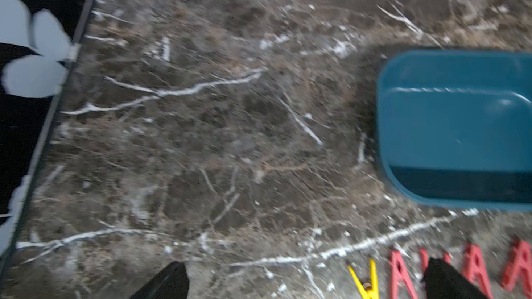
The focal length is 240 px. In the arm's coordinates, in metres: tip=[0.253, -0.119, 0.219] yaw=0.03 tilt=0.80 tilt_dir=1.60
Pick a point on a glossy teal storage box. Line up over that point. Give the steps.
Glossy teal storage box: pixel (495, 132)
Where the gripper would land: (302, 238)
Offset right in the image ~ 0.256 m
Offset up in the image ~ 0.121 m
Image right, in the arm's axes = (cos(yaw), sin(yaw)) = (cos(0.03), sin(0.03)) = (1.000, 0.030)
Image up, in the arm's axes = (-sin(yaw), cos(yaw)) = (-0.030, 1.000)
Move = offset right * image right + offset up * image up = 0.256 * (1.000, 0.030) + 0.121 * (-0.030, 1.000) = (0.252, 0.129) m
Goal = tip + move = (0.253, -0.119) + (0.252, 0.129) = (0.505, 0.010) m
Length of the move = sqrt(0.252**2 + 0.129**2) = 0.283 m
Lined up already (within 0.02 m)? 0.283 >= 0.02, so no
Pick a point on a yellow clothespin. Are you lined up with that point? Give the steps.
Yellow clothespin: pixel (367, 290)
Where the gripper would land: (302, 238)
Offset right in the image ~ 0.074 m
Offset up in the image ~ -0.050 m
Image right, in the arm's axes = (cos(yaw), sin(yaw)) = (cos(0.03), sin(0.03)) = (1.000, 0.030)
Image up, in the arm's axes = (-sin(yaw), cos(yaw)) = (-0.030, 1.000)
Move = offset right * image right + offset up * image up = 0.074 * (1.000, 0.030) + (-0.050) * (-0.030, 1.000) = (0.075, -0.048) m
Goal = tip + move = (0.253, -0.119) + (0.075, -0.048) = (0.328, -0.167) m
Length of the move = sqrt(0.075**2 + (-0.048)**2) = 0.089 m
Lined up (within 0.02 m)? 0.089 >= 0.02, so no
